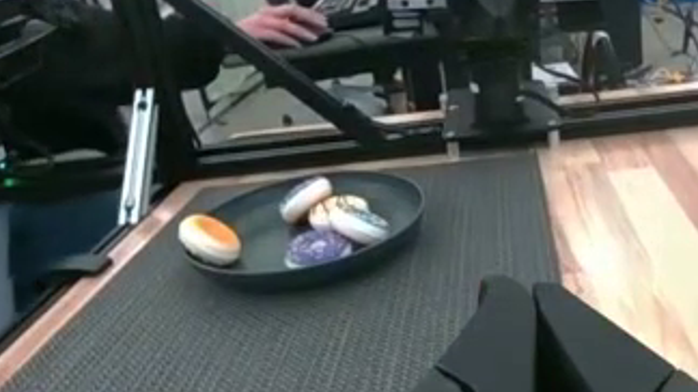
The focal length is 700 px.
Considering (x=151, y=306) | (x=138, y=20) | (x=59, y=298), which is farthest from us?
(x=138, y=20)

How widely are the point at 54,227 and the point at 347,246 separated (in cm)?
40.4

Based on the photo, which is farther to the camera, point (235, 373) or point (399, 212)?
point (399, 212)

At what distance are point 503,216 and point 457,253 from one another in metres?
0.07

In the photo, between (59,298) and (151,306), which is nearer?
(151,306)

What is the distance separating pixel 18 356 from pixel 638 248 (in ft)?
1.39

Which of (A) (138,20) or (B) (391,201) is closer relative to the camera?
(B) (391,201)

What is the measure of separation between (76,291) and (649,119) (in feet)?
1.80

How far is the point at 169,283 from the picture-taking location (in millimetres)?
567

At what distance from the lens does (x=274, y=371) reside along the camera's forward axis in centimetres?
42.5

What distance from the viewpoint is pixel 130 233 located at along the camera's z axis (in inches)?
26.68

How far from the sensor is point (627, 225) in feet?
1.68

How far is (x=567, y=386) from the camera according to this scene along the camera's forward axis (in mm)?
78

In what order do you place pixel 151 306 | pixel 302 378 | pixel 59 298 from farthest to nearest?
pixel 59 298, pixel 151 306, pixel 302 378

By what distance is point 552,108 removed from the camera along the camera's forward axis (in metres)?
0.73

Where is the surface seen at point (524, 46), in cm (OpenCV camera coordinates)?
(18.0, -15.3, 70.2)

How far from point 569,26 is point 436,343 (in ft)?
0.98

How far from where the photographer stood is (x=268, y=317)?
0.49 m

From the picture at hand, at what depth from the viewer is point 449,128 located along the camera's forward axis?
73.4cm

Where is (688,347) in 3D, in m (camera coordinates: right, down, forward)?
(0.186, 0.084, 0.364)

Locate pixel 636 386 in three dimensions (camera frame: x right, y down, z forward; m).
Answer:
(0.029, 0.019, 0.068)

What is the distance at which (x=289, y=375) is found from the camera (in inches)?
16.52
